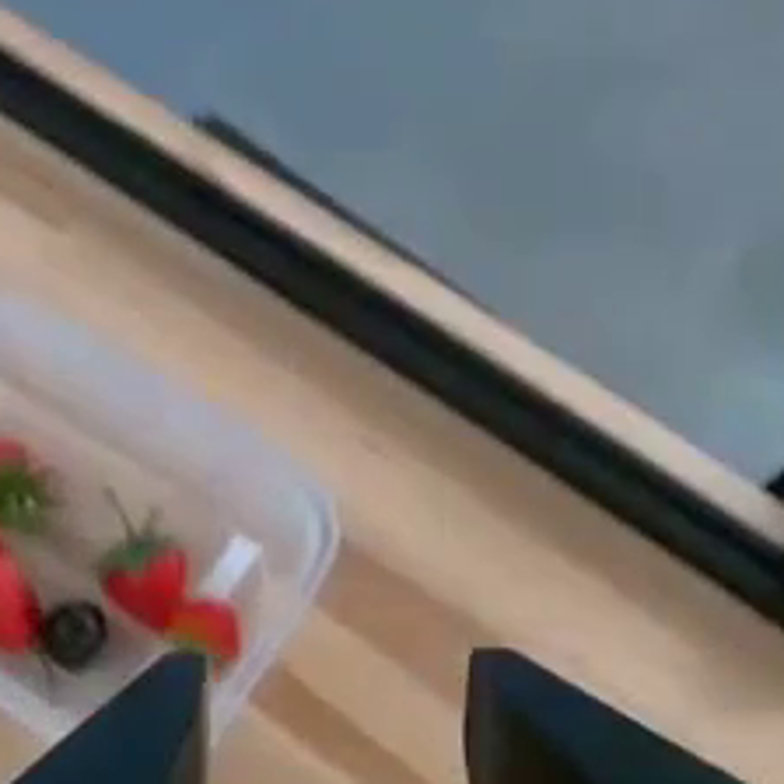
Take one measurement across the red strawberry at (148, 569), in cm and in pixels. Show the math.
Physical size ~ 3.5 cm
Edges: (107, 550), (187, 587)
Apparent size = sqrt((187 - 107)**2 + (587 - 550)**2) = 88 px
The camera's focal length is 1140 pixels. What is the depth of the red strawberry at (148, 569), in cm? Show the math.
Depth = focal length * physical size / apparent size = 1140 * 3.5 / 88 = 45.3 cm
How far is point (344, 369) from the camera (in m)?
0.470
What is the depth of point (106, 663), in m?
0.429
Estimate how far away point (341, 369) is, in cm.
47.0
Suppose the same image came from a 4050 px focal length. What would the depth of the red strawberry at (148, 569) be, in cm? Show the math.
Depth = focal length * physical size / apparent size = 4050 * 3.5 / 88 = 161.1 cm
